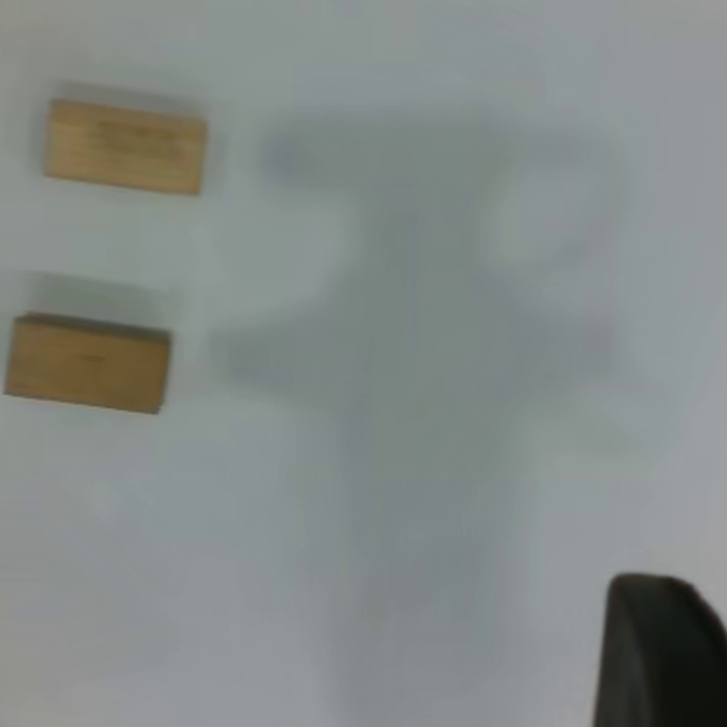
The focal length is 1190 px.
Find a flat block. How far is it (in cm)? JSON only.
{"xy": [126, 147], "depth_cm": 47.6}
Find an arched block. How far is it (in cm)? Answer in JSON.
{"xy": [88, 364], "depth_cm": 46.6}
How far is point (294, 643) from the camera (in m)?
0.51
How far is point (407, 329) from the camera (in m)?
0.50
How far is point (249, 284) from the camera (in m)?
0.50
